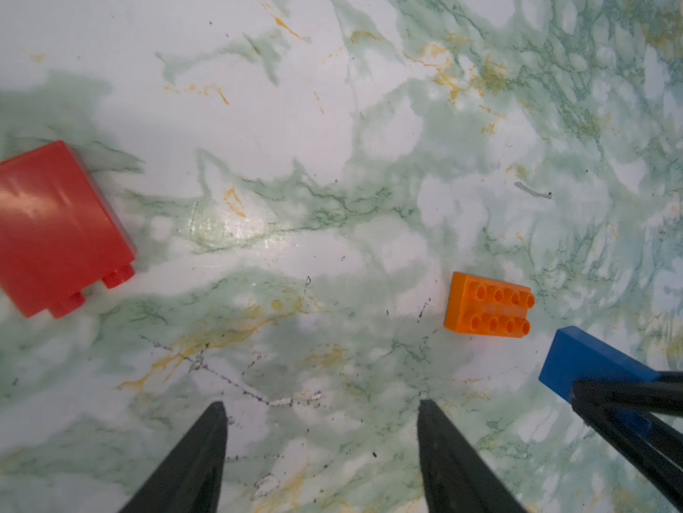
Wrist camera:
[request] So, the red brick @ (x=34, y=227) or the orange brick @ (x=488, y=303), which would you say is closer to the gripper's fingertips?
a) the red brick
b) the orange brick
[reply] a) the red brick
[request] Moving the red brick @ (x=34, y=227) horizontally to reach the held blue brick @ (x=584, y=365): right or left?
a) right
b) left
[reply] a) right
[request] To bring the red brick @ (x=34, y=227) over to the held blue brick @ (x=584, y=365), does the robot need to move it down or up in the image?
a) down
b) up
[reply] a) down
